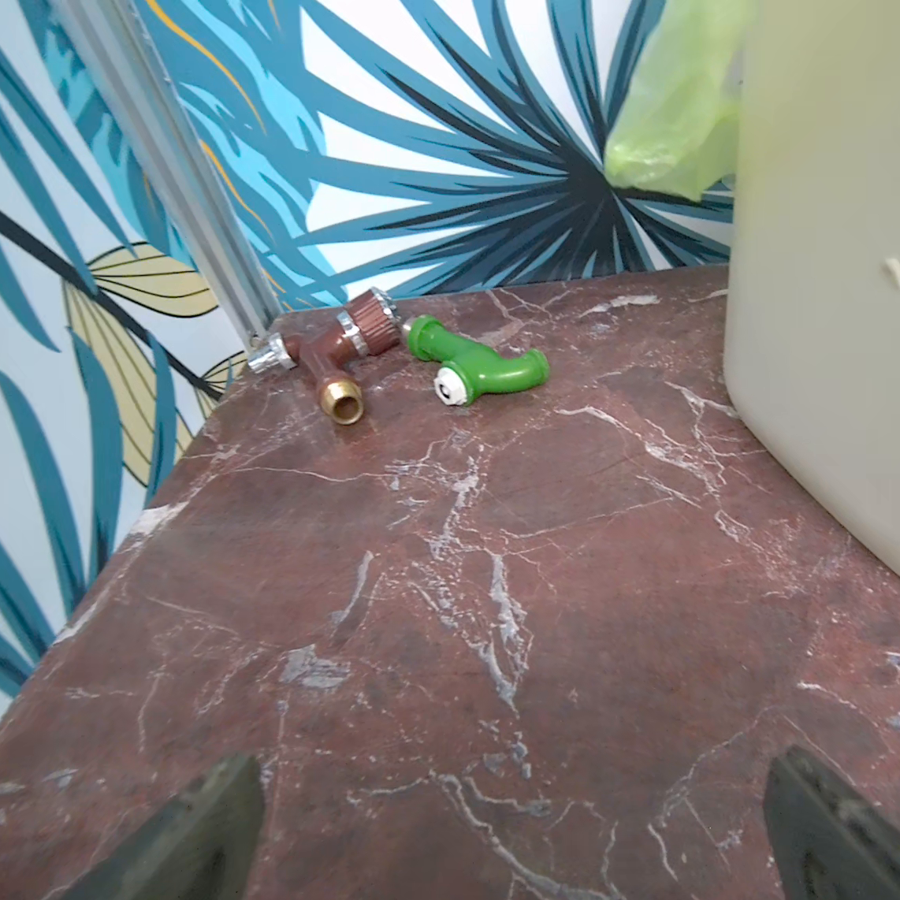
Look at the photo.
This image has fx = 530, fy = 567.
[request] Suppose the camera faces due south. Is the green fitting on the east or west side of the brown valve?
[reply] West
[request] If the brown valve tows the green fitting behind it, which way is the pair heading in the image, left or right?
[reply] Left
